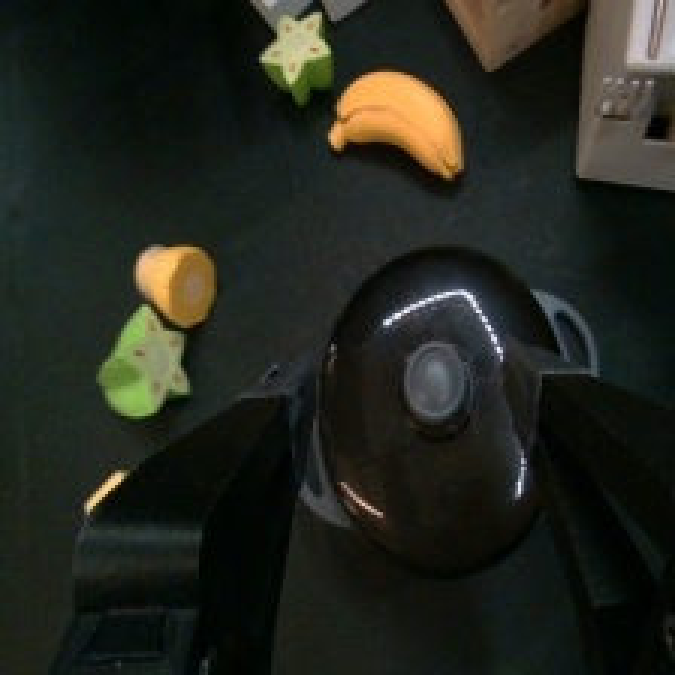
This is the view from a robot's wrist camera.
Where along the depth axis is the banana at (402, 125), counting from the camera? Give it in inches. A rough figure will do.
About 12 inches.
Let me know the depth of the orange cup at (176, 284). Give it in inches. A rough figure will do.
About 11 inches.
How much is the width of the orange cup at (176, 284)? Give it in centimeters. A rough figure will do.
About 5 centimeters.
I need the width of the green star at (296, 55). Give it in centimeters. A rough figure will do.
About 5 centimeters.
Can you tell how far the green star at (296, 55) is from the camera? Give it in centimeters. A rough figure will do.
About 32 centimeters.
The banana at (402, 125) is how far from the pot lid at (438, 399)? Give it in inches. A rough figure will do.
About 6 inches.
